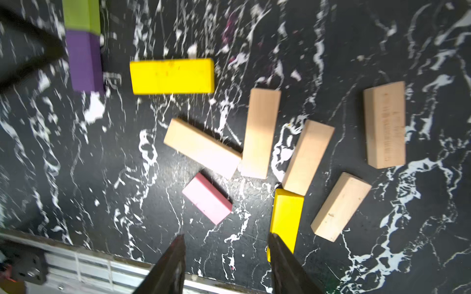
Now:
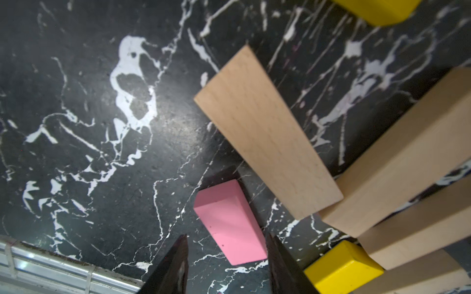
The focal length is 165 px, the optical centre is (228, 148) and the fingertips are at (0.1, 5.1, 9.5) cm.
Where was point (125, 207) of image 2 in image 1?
[157, 210]
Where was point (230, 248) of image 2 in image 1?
[210, 213]
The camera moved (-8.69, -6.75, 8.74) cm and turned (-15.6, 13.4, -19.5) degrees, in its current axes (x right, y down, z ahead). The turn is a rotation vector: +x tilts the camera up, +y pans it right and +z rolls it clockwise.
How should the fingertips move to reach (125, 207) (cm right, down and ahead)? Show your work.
In image 1: (157, 210)
Lens distortion: small
Corrected for the turn = (157, 210) rotated by (15.6, -13.4, 19.5) degrees = (99, 132)
Disparity in y = 132 − 207 = -75 px
Pixels from centre = 132 − 148 = -16 px
Depth = (focal length × move down − pixels from centre × move ahead) ÷ disparity = (165 × (-6.75) − (-16) × 8.74) ÷ (-75) = (-1113.75 − (-139.84)) ÷ (-75) = -973.91 ÷ (-75) = 13.0 cm
Right of the camera ≈ -8.2 cm
Down from the camera ≈ 4.3 cm
From the fingertips = (right, down, depth) − fingertips = (-8.2, 4.3, 13.0) − (0.1, 5.1, 9.5) = (-8.3, -0.8, 3.5) cm
Between the fingers? no
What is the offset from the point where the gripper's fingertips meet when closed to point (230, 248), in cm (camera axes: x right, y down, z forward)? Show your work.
In image 1: (210, 213)
Lens distortion: small
Corrected for the turn = (210, 213) rotated by (15.6, -13.4, 19.5) degrees = (158, 152)
Disparity in y = 152 − 248 = -96 px
Pixels from centre = 152 − 148 = 4 px
Depth = (focal length × move down − pixels from centre × move ahead) ÷ disparity = (165 × (-6.75) − 4 × 8.74) ÷ (-96) = (-1113.75 − 34.96) ÷ (-96) = -1148.71 ÷ (-96) = 12.0 cm
Right of the camera ≈ 0.1 cm
Down from the camera ≈ 6.8 cm
From the fingertips = (right, down, depth) − fingertips = (0.1, 6.8, 12.0) − (0.1, 5.1, 9.5) = (0.0, 1.7, 2.5) cm
Between the fingers? no
